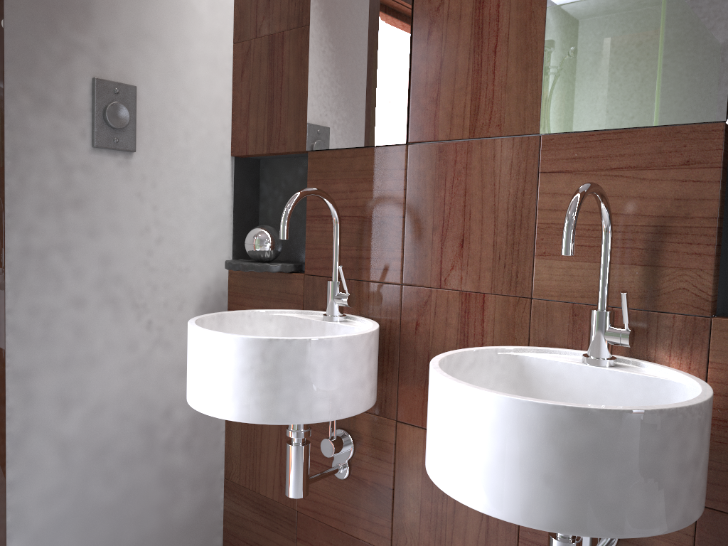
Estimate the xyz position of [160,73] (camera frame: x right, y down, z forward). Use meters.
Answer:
(-0.53, -0.52, 1.63)

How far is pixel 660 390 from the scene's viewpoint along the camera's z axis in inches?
40.0

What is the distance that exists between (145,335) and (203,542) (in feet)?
2.17

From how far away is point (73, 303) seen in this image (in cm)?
150

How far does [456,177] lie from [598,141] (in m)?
0.30

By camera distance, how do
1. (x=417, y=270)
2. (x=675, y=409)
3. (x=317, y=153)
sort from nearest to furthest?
(x=675, y=409) → (x=417, y=270) → (x=317, y=153)

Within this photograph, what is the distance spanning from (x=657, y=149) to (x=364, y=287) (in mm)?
706

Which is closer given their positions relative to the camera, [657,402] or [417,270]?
[657,402]

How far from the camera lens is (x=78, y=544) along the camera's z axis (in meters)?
1.55

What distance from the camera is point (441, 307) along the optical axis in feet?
4.51

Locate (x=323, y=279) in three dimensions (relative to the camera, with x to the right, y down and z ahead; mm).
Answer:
(-102, 17, 1598)

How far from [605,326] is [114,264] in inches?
45.3

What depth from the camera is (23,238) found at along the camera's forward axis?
140 cm

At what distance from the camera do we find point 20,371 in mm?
1417

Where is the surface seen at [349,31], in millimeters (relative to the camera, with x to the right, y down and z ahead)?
(-35, -578, 1510)

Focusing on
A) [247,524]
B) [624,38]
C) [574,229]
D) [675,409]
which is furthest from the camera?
[247,524]

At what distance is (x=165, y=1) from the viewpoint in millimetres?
1624

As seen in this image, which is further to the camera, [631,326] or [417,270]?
[417,270]

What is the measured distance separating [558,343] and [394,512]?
0.58 metres

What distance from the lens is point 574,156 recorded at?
1.17 m

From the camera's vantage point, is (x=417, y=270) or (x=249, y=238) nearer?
(x=417, y=270)

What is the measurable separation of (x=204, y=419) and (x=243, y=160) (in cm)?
76

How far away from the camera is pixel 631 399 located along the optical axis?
41.1 inches
